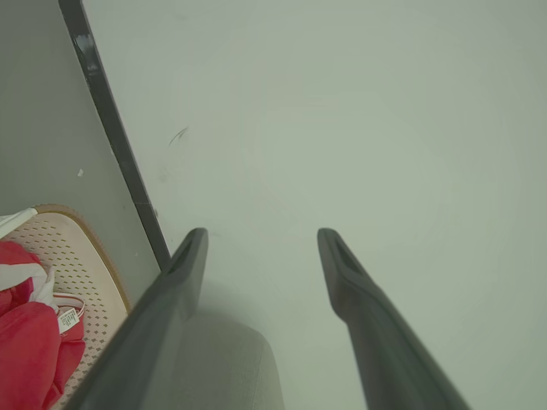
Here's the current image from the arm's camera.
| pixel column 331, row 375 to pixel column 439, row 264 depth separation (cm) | 27 |
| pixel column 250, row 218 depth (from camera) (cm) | 65 |
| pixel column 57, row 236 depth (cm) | 37 |
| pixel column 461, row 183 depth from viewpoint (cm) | 52 |
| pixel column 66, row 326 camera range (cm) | 38 |
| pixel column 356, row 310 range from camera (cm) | 7 |
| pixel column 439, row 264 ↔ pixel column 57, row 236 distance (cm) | 72 |
